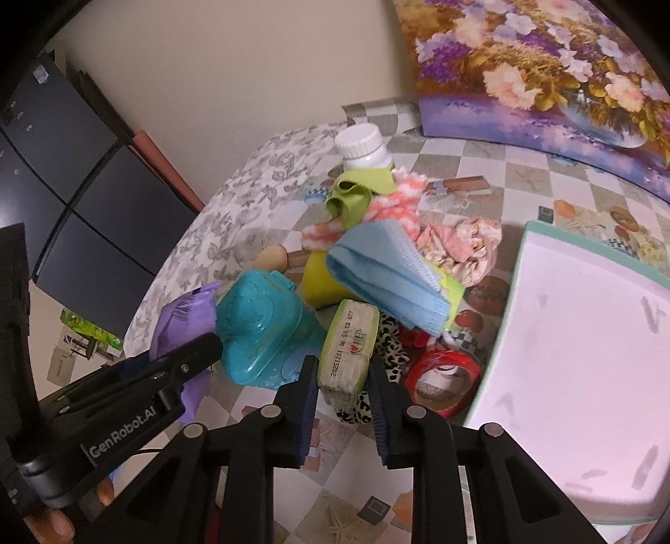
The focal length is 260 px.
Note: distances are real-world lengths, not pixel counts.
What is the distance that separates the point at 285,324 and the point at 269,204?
12.79 inches

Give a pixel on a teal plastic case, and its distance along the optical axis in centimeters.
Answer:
(260,326), 17.4 centimeters

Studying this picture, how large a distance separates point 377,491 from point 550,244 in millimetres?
276

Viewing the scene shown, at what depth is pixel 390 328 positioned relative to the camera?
182 mm

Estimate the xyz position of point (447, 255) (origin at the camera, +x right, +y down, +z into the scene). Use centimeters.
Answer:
(10.1, -3.8, 22.6)

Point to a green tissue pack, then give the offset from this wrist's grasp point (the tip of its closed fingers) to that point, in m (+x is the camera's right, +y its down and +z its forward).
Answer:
[349,347], offset (0.003, -0.012, -0.012)

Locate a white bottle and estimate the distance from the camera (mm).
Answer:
[362,144], 227 mm

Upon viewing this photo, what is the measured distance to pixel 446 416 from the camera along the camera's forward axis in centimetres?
16.4

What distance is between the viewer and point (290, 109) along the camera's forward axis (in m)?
0.547

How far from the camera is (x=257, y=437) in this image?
6.4 centimetres

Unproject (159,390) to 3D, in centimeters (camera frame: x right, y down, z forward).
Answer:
(-6.8, 3.6, 7.5)

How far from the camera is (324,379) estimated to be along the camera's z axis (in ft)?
0.355

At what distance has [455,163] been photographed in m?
0.301

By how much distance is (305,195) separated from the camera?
39.1cm

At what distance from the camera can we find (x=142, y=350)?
0.392 meters

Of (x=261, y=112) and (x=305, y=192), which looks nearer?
(x=305, y=192)

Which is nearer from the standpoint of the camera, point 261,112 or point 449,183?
point 449,183

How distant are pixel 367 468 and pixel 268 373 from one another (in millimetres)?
114

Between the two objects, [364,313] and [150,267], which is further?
[150,267]

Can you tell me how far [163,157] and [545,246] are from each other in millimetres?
1643

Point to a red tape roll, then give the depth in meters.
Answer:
(443, 376), 0.192 meters

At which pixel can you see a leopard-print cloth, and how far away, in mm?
(389,347), 179 mm
